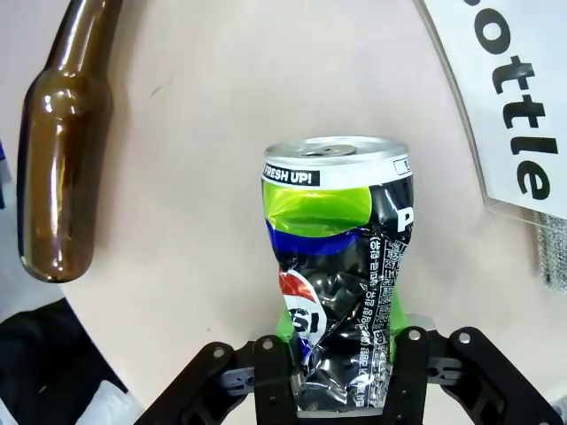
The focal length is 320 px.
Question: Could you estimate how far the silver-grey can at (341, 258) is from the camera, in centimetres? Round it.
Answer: About 10 centimetres

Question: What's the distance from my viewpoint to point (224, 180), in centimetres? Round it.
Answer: About 16 centimetres

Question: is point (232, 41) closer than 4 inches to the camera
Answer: No

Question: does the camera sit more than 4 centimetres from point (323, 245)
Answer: Yes

